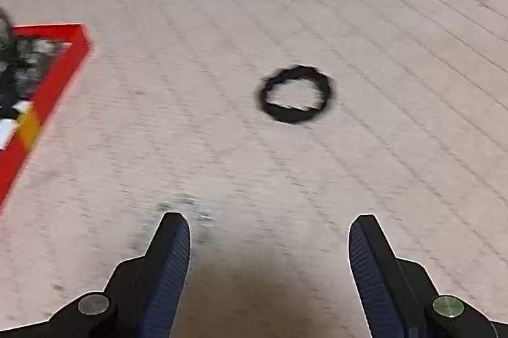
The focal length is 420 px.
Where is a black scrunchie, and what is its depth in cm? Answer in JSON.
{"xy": [292, 115], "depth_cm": 31.6}
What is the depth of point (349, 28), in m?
0.381
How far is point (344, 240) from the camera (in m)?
0.244
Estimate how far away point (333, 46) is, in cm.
36.5
